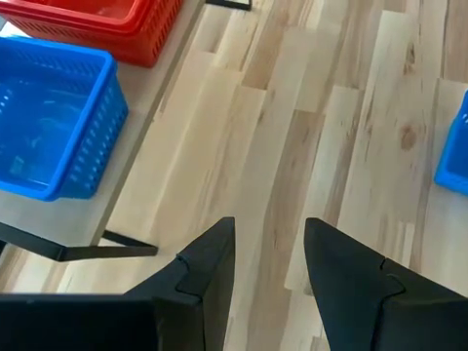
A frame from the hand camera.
- TCP advance needed to reach the blue basket seen at column 31, row 107: 202 millimeters
- the blue basket seen at column 31, row 107 height off gripper centerline, wrist view: up 17 millimeters
- the blue basket seen at column 31, row 107 L/R of the fingertips: left
- the red basket seen at column 124, row 27 side relative to gripper (left/right): left
- end effector approach offset of the red basket seen at column 124, row 27: 163 millimeters
